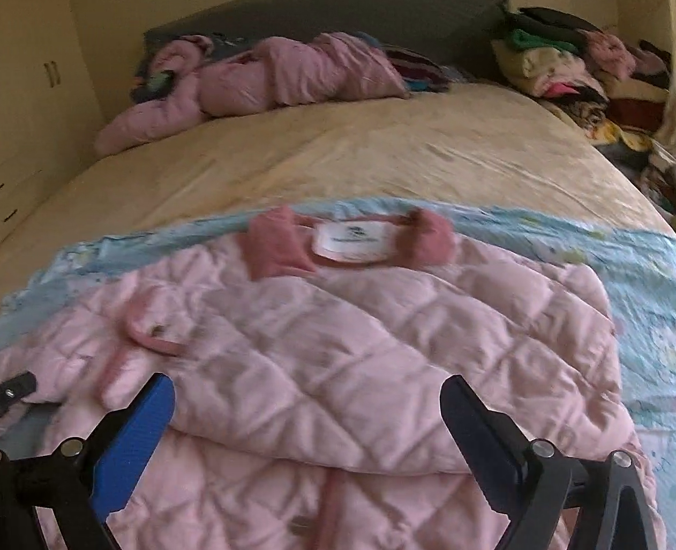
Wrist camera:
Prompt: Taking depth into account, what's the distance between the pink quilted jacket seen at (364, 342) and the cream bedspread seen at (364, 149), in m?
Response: 0.55m

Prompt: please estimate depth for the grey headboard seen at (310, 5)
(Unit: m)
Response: 1.34m

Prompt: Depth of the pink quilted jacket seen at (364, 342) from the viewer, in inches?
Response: 9in

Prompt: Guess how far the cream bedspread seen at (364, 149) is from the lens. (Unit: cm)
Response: 67cm

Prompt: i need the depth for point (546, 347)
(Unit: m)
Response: 0.22m

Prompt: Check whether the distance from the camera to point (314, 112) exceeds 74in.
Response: No

